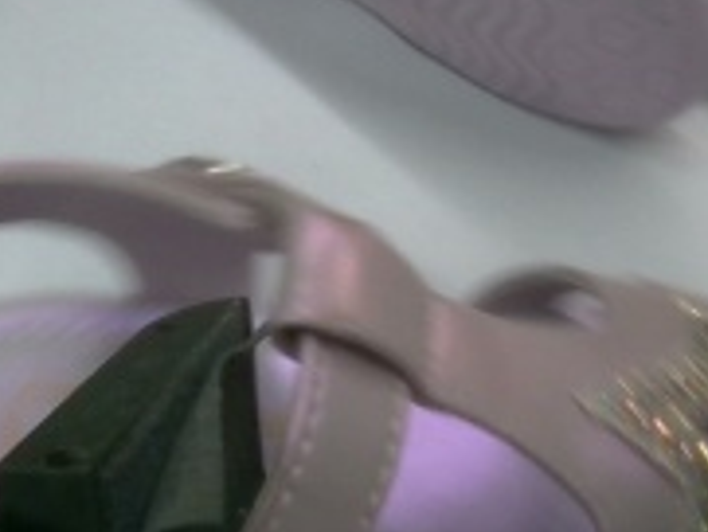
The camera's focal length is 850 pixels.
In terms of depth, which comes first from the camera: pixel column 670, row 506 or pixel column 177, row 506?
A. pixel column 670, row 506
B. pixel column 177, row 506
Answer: B
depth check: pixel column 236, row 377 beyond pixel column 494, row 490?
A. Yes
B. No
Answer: B
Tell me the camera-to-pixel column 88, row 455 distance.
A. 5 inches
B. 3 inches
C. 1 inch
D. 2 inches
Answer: B
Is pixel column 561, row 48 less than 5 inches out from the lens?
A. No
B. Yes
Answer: A
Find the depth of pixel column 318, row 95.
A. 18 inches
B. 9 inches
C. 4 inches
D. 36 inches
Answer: B
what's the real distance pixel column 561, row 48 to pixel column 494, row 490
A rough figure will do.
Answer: 4 inches
